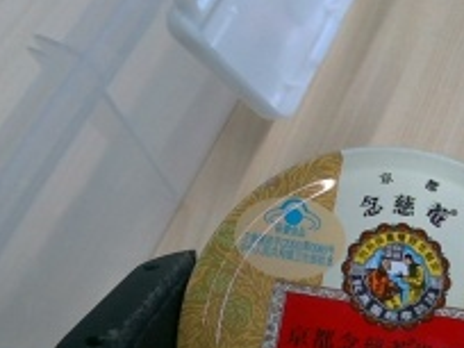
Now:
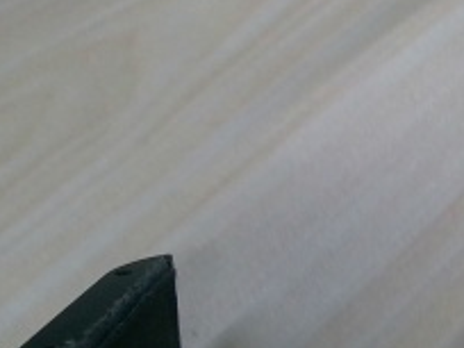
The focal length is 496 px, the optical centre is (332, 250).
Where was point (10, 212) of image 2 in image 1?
out of view
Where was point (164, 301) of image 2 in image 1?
on the gripper
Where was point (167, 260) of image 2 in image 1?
on the gripper
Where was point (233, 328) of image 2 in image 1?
out of view
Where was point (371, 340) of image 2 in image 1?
out of view
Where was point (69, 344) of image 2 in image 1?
on the gripper
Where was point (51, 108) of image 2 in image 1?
out of view
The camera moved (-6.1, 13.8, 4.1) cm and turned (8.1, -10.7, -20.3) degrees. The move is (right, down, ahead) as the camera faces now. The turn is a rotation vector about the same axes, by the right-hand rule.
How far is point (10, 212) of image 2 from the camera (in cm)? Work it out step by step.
Same point in image 1: out of view, so can't triangulate
Depth by eye ≈ 13.1 cm
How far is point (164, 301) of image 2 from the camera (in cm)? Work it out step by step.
Same point in image 1: it moves with the camera, so can't triangulate
Depth by eye ≈ 8.7 cm
